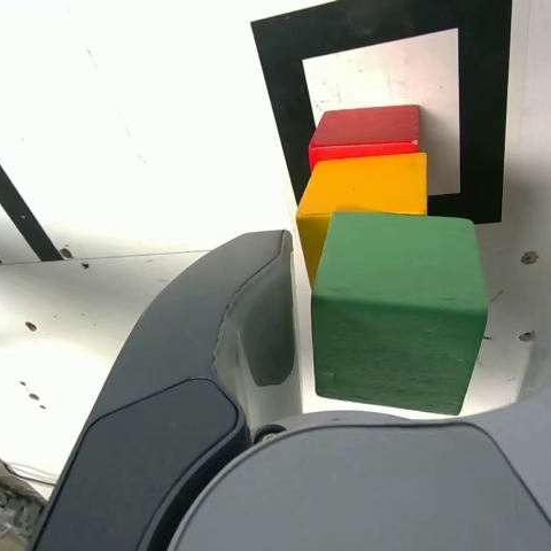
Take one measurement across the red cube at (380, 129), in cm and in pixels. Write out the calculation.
True size: about 4.3 cm
Edge pixels: (310, 141), (420, 123)
Size in the image = sqrt((420 - 310)^2 + (141 - 123)^2) = 111 px
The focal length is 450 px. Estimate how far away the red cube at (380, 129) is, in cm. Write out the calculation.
Depth = focal length * true size / size in the image = 450 * 4.3 / 111 = 17.4 cm
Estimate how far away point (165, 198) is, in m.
0.248
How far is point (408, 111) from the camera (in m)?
0.183
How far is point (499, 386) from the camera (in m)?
0.283
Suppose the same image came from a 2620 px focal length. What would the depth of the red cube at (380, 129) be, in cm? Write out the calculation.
Depth = focal length * true size / size in the image = 2620 * 4.3 / 111 = 101.5 cm
